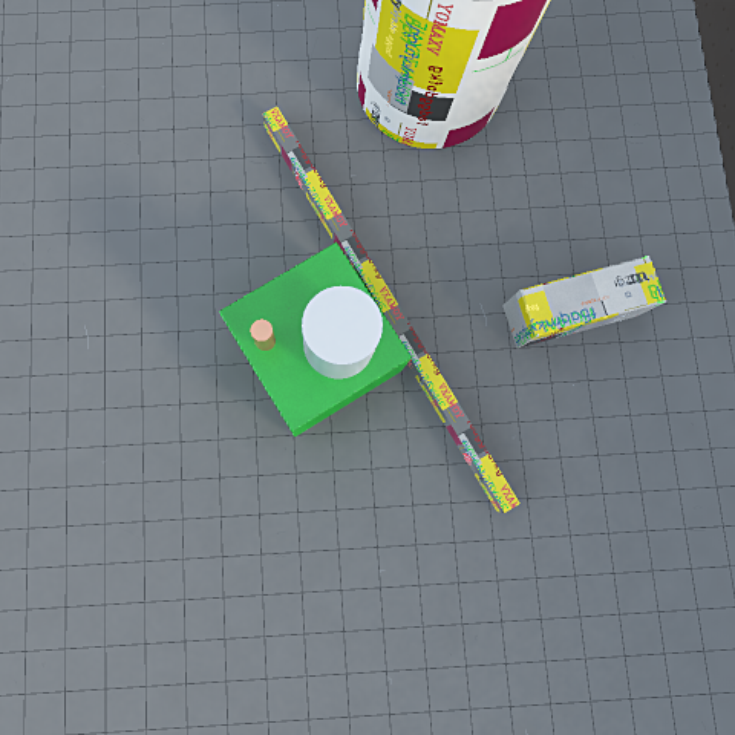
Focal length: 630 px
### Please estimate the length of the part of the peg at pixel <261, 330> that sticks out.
20 millimeters

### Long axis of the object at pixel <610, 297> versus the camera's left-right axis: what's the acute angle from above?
16 degrees

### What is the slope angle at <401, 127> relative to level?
90 degrees

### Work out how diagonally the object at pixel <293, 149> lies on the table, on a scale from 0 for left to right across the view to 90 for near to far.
59 degrees

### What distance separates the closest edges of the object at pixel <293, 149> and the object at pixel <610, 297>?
41 millimeters

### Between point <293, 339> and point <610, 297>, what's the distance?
142 millimeters

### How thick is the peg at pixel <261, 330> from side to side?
9 millimeters

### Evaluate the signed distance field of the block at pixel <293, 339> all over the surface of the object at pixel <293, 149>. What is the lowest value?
5 millimeters

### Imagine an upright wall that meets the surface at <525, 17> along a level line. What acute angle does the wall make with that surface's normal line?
89 degrees

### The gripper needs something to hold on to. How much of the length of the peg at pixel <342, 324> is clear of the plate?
35 millimeters

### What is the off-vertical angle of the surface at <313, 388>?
90 degrees

